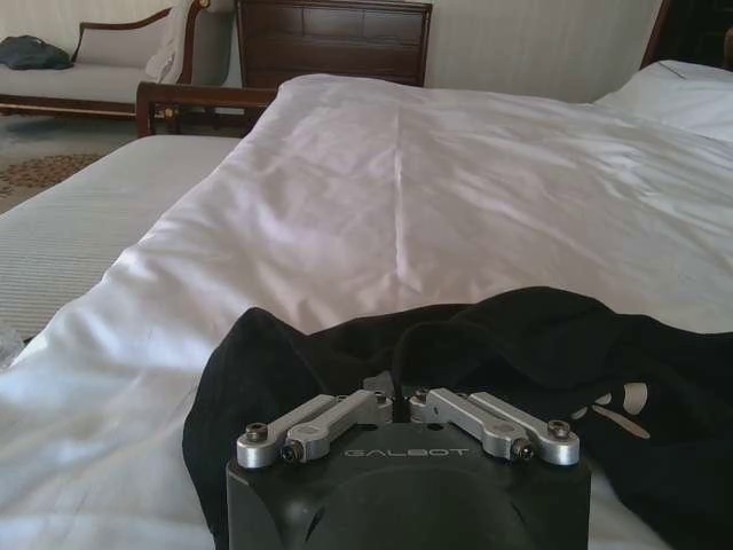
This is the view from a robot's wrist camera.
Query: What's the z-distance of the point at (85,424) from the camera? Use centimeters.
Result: 27.1cm
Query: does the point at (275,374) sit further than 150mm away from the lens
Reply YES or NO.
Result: YES
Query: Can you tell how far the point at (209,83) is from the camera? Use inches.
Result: 109.9in
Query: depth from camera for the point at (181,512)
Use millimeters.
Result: 218mm
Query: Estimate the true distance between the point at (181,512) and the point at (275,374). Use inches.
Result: 3.3in
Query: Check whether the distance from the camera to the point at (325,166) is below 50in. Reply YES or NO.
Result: YES
